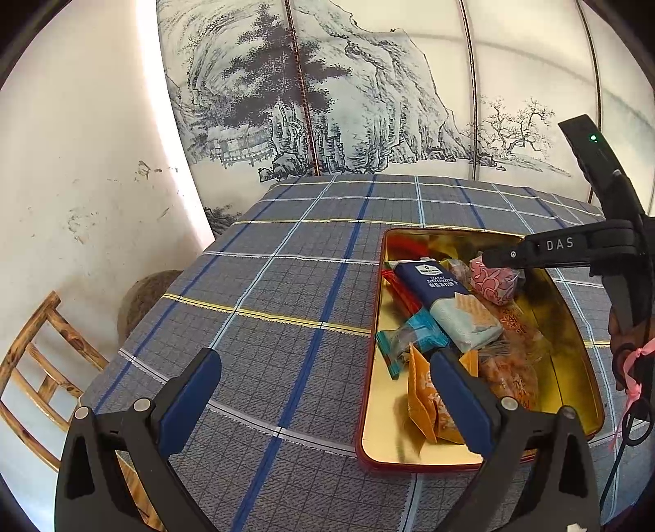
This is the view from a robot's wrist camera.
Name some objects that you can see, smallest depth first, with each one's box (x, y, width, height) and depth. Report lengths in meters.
orange snack packet: [408, 345, 71, 99]; 0.129 m
clear plastic snack packet: [479, 340, 59, 70]; 0.140 m
clear plastic snack packet: [388, 258, 115, 95]; 0.167 m
clear plastic snack packet: [478, 295, 74, 70]; 0.171 m
clear plastic snack packet: [375, 307, 75, 73]; 0.184 m
clear plastic snack packet: [440, 258, 32, 32]; 0.238 m
red snack packet: [382, 270, 40, 49]; 0.240 m
brown round stool: [117, 270, 65, 76]; 0.705 m

